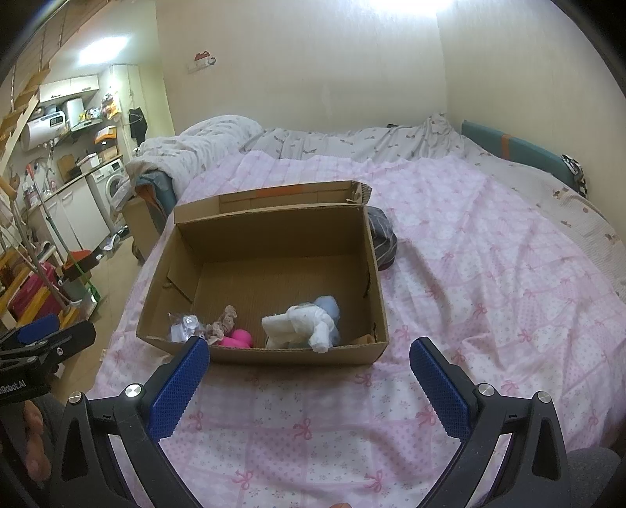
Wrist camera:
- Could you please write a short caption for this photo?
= An open cardboard box holding a few small items rests on a bed, with a gripper's two blue-padded fingers in front.
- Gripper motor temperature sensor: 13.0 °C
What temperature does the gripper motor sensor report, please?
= 13.0 °C
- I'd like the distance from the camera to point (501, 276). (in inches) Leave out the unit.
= 12.6
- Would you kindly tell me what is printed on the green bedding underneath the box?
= The bedding is pink, not green; it's printed with bows.
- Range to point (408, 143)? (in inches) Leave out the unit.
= 43.5
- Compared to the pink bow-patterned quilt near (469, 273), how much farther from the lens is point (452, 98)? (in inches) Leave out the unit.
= 33.1
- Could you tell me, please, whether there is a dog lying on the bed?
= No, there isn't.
